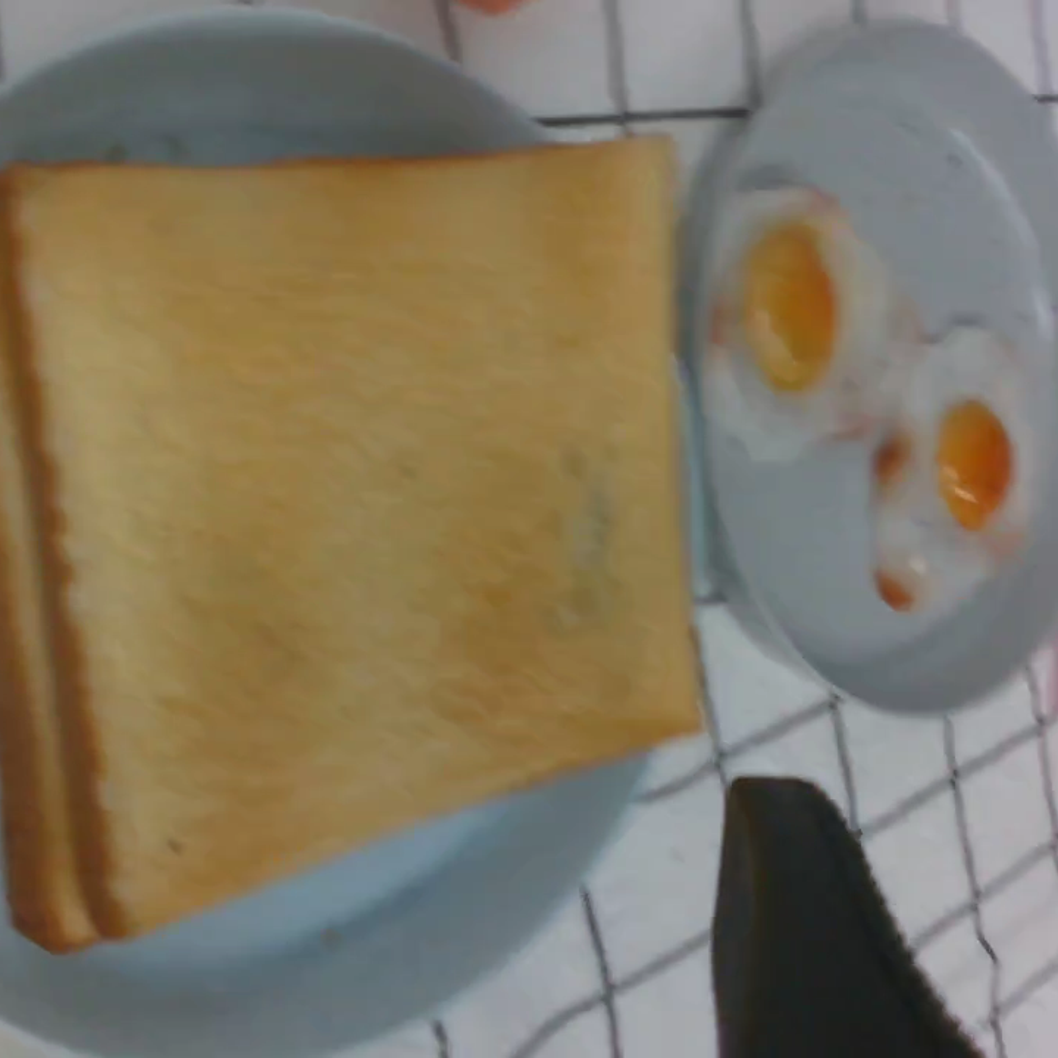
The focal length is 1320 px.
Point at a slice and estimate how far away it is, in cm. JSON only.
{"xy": [341, 347], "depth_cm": 20.3}
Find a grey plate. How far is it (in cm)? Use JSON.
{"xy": [341, 952], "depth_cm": 25.1}
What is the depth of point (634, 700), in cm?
24.5
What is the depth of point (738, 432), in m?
0.324
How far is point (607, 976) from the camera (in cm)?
29.9
